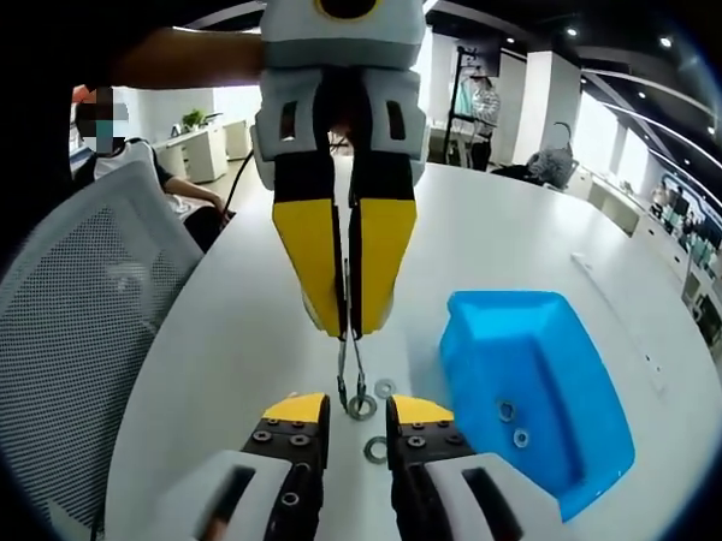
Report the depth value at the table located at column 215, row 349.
178 mm

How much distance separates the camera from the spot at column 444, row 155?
1837 mm

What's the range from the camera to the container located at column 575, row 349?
144 mm

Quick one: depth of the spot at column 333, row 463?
120 mm

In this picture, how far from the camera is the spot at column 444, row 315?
224 mm

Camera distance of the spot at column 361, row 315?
83 mm

